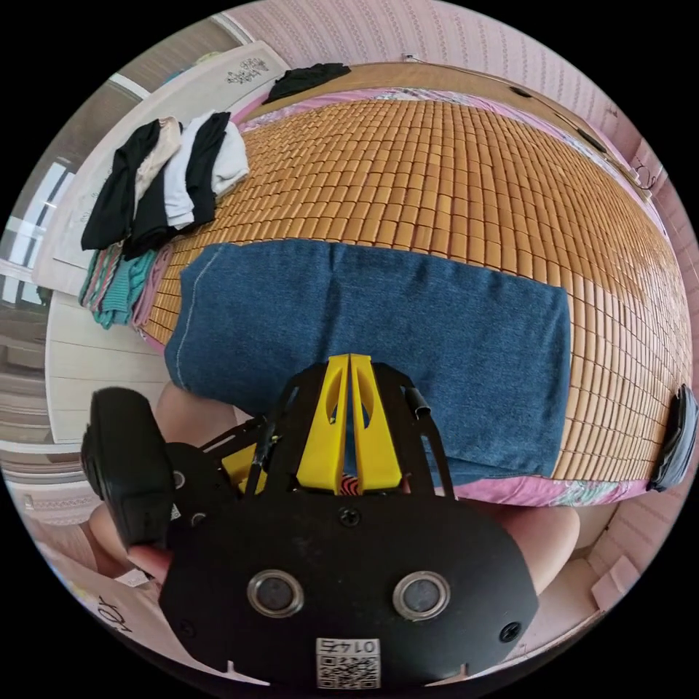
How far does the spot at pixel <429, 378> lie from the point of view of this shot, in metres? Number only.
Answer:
0.205
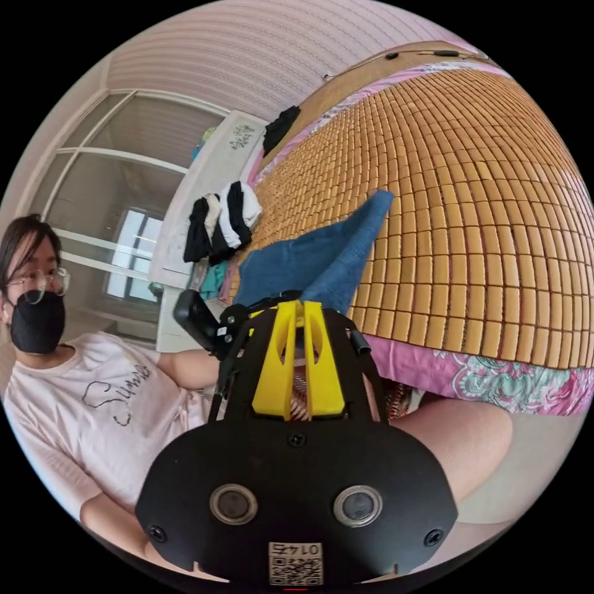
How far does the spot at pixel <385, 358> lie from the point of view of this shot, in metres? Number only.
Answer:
0.231
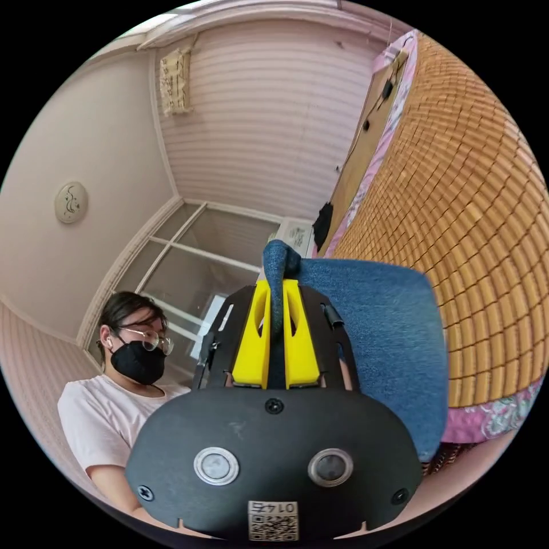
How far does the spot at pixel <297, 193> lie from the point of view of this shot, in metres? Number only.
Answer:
1.706
